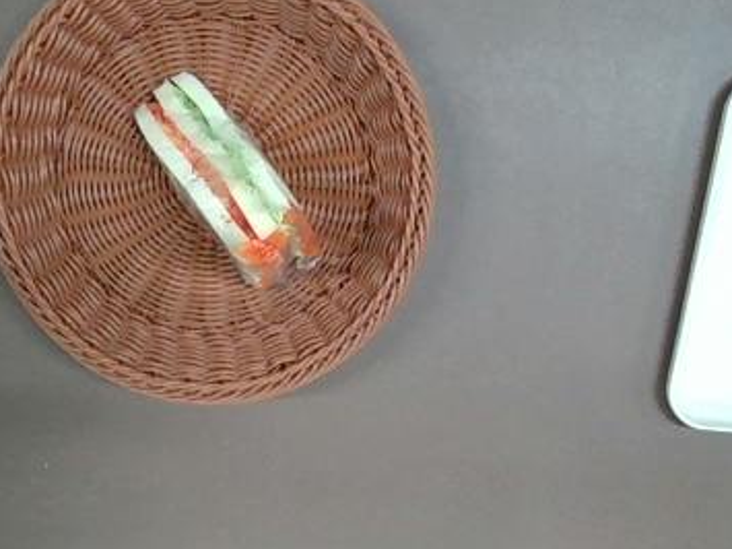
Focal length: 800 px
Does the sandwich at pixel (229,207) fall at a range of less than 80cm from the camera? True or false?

True

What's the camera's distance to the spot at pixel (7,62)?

Approx. 49.1cm

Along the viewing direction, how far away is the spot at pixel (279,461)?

Approx. 60.1cm

